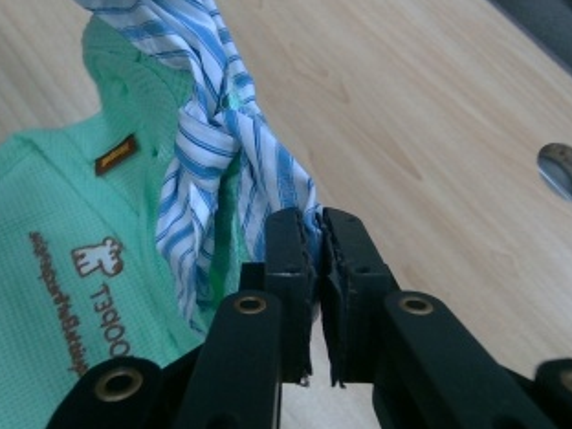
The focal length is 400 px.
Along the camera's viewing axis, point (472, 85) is 30.3 cm out.
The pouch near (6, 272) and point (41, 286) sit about 1.8 cm from each other.
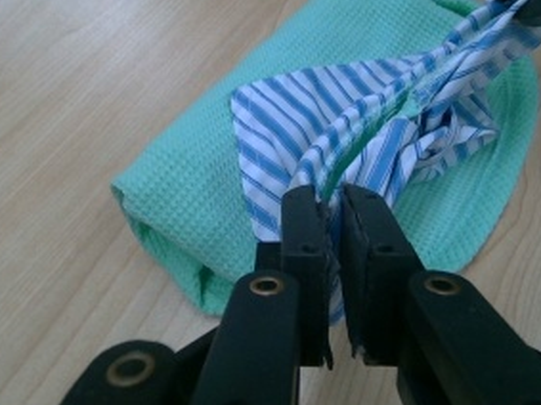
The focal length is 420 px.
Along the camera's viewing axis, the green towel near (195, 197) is 13.5 cm out.
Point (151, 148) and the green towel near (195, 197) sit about 2.9 cm from each other.
